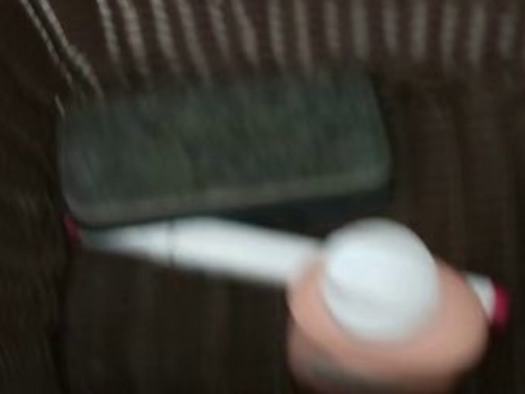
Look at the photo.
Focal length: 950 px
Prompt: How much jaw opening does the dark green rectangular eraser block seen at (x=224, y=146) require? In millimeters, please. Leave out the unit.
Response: 55

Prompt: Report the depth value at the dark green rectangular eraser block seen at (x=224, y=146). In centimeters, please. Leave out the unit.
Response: 37.1

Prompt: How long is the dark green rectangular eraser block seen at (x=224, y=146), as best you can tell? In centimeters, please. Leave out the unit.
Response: 12.7

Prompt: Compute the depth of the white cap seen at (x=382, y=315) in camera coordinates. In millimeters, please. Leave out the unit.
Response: 312

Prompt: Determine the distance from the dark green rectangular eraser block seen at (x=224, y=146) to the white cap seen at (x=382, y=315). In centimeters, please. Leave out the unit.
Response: 10.3

